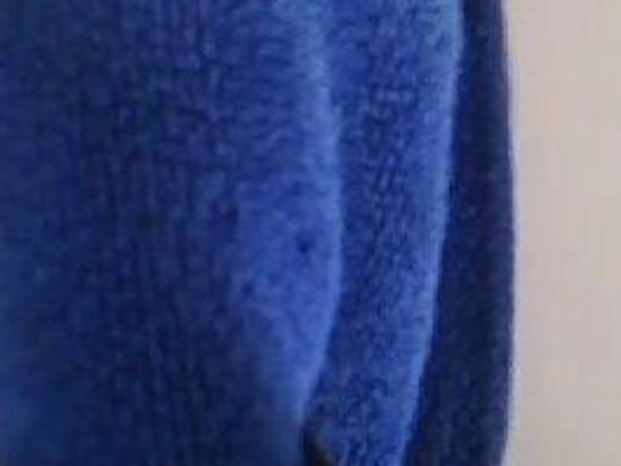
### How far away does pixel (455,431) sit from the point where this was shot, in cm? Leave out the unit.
14.5

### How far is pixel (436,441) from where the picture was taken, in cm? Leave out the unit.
14.4

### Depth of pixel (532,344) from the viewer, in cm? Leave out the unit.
14.9

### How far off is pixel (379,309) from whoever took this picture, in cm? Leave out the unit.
12.7

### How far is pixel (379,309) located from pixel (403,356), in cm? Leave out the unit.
0.7

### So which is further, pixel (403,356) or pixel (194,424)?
pixel (403,356)

